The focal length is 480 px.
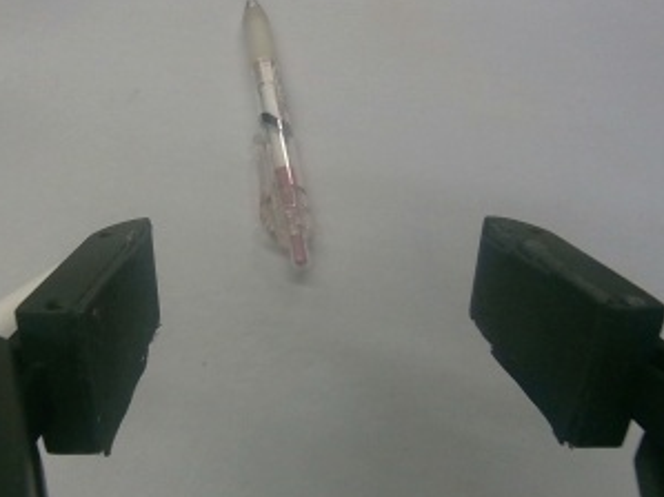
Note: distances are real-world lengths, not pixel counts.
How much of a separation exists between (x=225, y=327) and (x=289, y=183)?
54mm

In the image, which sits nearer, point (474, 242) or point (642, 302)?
point (642, 302)

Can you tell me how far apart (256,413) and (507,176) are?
117 mm

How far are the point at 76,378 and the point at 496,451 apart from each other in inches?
4.05

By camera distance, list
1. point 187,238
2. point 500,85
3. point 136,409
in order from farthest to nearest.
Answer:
point 500,85 → point 187,238 → point 136,409

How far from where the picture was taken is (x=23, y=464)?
1.84 inches

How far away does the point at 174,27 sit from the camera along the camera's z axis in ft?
0.731

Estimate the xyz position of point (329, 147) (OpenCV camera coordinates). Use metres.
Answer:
(-0.001, -0.038, 0.181)

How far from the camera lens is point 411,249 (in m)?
0.158

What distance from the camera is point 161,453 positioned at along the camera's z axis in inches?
4.74

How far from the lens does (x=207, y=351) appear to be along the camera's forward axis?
13.7 cm

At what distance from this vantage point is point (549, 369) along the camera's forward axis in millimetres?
85

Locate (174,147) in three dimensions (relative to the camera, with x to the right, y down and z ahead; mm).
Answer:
(-61, -39, 181)

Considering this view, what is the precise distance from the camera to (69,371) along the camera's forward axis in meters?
0.066

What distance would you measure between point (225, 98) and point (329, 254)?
8.7 centimetres

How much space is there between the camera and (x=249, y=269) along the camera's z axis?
0.499ft

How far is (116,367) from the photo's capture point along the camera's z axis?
7.7 centimetres

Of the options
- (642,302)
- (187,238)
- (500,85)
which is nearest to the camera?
(642,302)

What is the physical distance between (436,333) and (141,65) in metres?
0.170

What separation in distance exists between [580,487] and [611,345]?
0.218 ft

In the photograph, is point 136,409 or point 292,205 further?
point 292,205

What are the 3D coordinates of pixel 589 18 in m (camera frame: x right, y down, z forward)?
(0.111, -0.100, 0.223)

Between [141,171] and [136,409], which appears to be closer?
[136,409]
